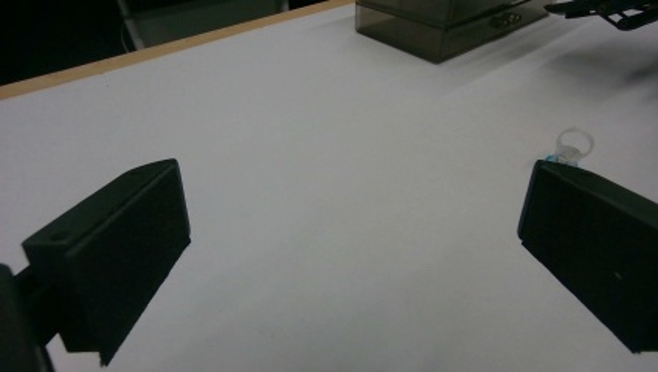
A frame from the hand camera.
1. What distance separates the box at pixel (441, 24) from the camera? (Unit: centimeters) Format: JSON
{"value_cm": 33.1}
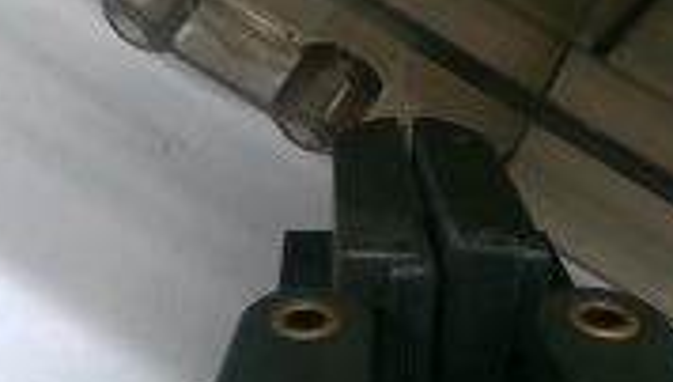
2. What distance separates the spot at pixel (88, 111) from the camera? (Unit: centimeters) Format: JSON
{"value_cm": 11.4}
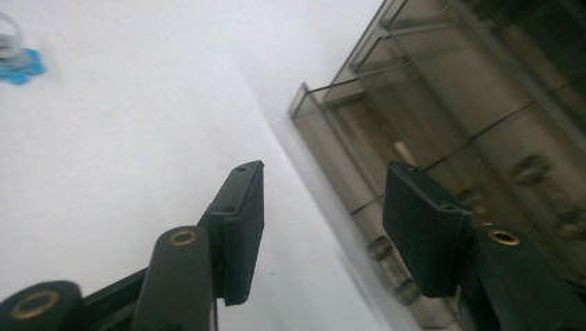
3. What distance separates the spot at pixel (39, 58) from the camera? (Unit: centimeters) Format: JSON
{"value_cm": 15.9}
